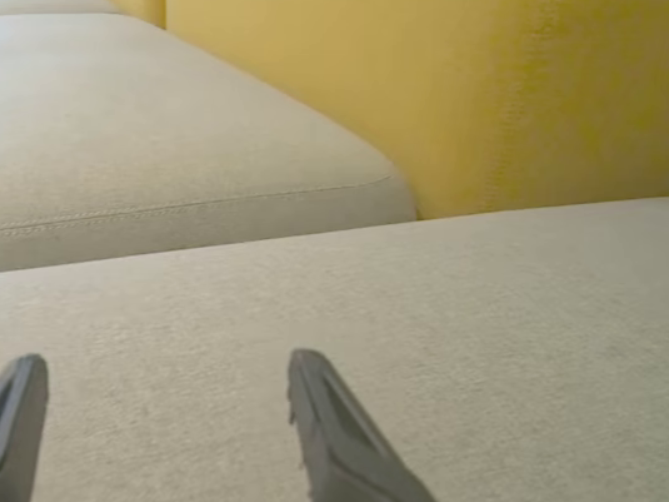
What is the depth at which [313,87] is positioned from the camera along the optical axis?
94.7cm

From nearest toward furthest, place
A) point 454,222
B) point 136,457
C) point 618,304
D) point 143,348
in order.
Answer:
point 136,457
point 143,348
point 618,304
point 454,222

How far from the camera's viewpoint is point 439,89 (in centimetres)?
73.4

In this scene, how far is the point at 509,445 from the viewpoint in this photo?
269 mm

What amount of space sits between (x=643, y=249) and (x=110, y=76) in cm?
67.3

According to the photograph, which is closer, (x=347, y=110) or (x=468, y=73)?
(x=468, y=73)

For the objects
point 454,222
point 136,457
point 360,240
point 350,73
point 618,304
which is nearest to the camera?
point 136,457

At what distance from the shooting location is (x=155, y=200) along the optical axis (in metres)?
0.564

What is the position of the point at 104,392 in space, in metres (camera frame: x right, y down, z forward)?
(-0.100, 0.062, 0.254)

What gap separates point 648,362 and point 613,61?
0.433m

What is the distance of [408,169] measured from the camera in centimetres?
78.4

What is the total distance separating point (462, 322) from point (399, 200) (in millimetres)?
399

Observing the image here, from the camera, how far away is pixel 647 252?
1.558 ft

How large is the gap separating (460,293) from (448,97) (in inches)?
15.57

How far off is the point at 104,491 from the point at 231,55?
108.7cm

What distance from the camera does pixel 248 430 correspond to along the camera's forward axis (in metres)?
0.248

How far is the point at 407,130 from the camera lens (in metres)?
0.780

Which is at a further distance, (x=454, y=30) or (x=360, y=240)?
(x=454, y=30)

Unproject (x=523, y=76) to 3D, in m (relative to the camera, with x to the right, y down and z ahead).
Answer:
(0.173, -0.165, 0.673)

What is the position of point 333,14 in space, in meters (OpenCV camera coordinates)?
(-0.007, -0.319, 0.893)

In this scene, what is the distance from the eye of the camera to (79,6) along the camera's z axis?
62.68 inches

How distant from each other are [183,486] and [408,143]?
2.029 ft
